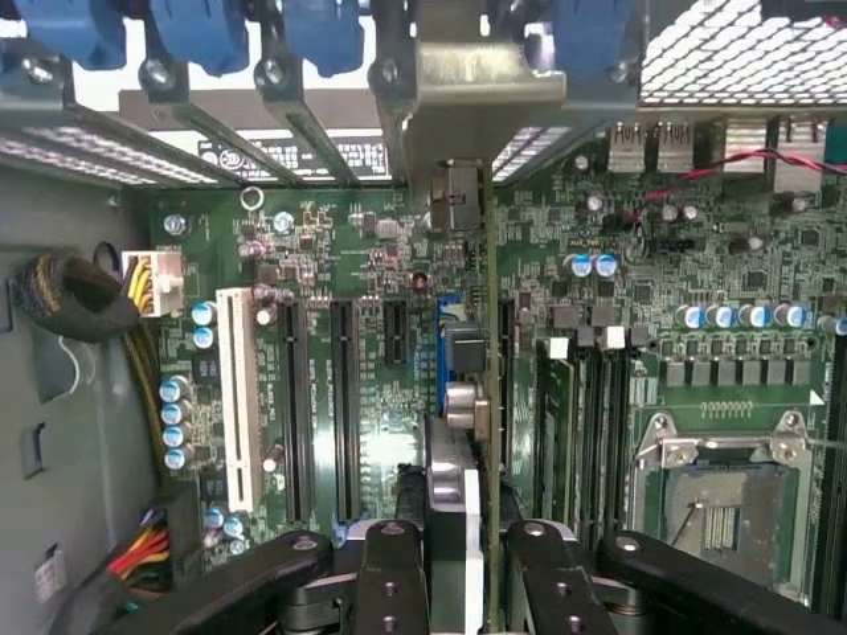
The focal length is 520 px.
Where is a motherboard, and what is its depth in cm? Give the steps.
Position in the image: (668, 327)
Endpoints: (160, 338), (833, 378)
Size in pixels = √((833 - 160)² + (378 - 338)²) = 674 px
Physical size ≈ 27.4 cm
Depth = focal length · physical size / size in pixels = 520 · 27.4 / 674 = 21.1 cm
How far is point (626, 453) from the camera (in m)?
0.215
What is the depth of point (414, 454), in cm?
21.3
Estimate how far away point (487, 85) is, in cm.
8.6
